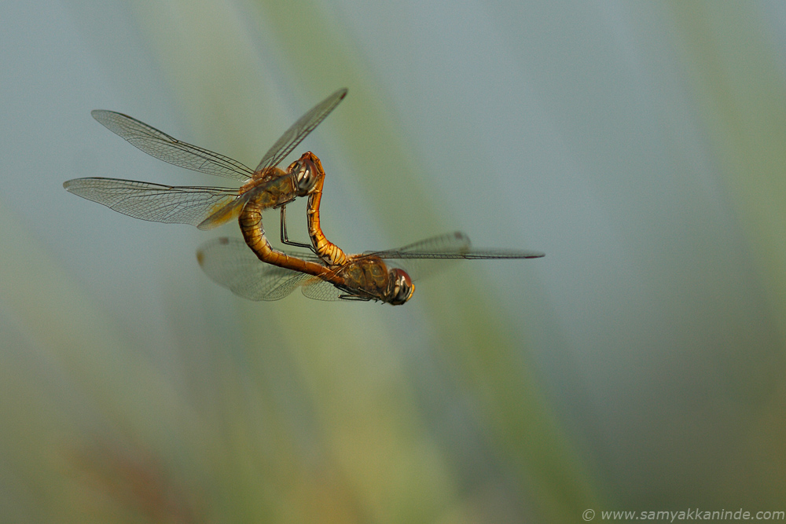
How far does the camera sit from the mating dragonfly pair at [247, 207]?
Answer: approximately 11.0 centimetres
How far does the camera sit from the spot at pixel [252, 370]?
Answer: approximately 15.7 centimetres
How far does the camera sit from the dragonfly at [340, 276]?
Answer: approximately 12.3 centimetres
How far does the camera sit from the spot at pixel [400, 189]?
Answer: approximately 14.8 centimetres
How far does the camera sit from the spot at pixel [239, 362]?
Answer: approximately 15.9 centimetres
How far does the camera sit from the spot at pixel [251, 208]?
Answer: approximately 11.0 centimetres
